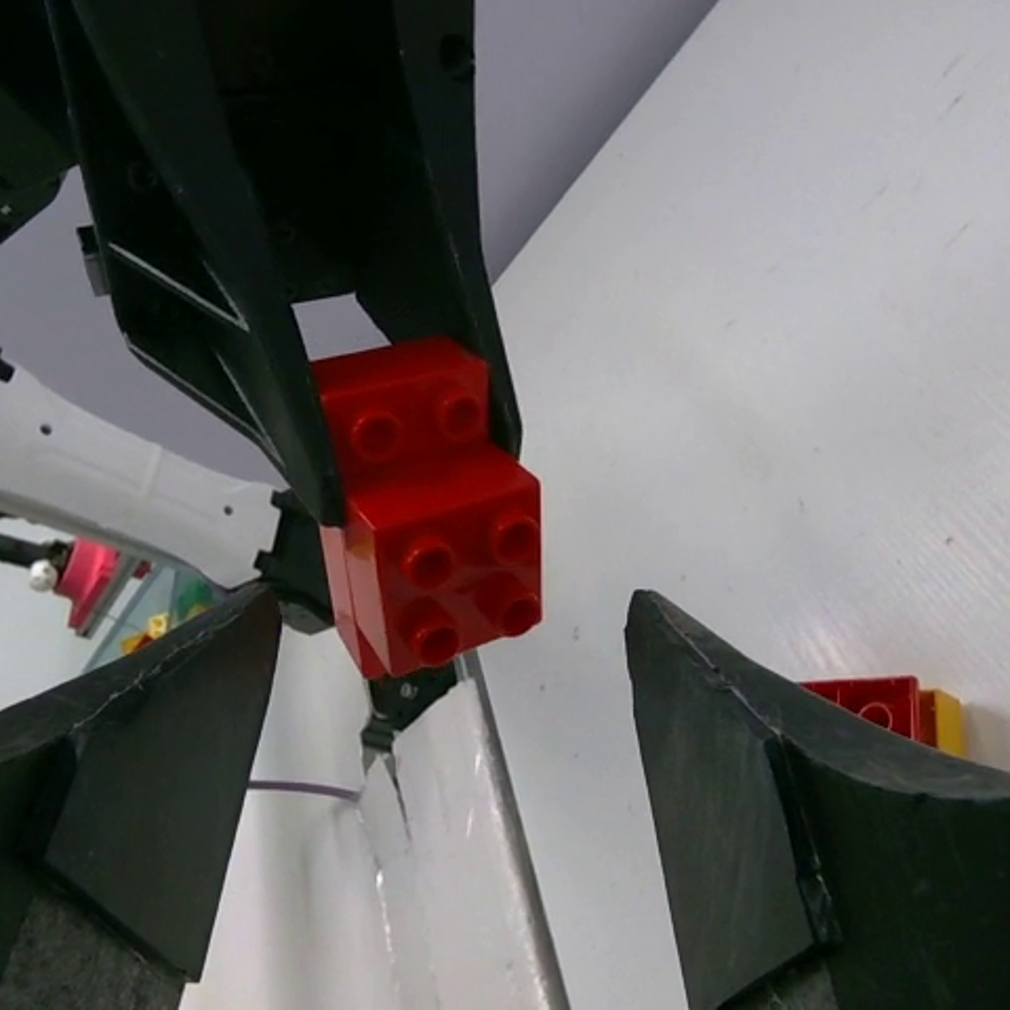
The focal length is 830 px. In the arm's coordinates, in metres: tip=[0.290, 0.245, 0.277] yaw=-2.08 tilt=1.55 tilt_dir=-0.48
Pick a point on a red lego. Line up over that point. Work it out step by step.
Red lego: pixel (436, 548)
Spot straight below the gripper: (450, 603)
Gap right in the picture ≈ 0.009 m
Gap up in the picture ≈ 0.003 m
Picture right, in the arm's axes = (cos(yaw), sin(yaw)) = (cos(-2.08), sin(-2.08)) = (-0.487, -0.873)
Picture up, in the arm's axes = (-sin(yaw), cos(yaw)) = (0.873, -0.487)
Move = gap right * picture right + gap up * picture up = 0.009 * (-0.487, -0.873) + 0.003 * (0.873, -0.487) = (-0.002, -0.009) m
Target = tip + move = (0.290, 0.245) + (-0.002, -0.009) = (0.288, 0.236) m
Length of the move = sqrt((-0.002)^2 + (-0.009)^2) = 0.009 m
Lined up to begin with (within 0.02 m)? 0.009 < 0.02, so yes
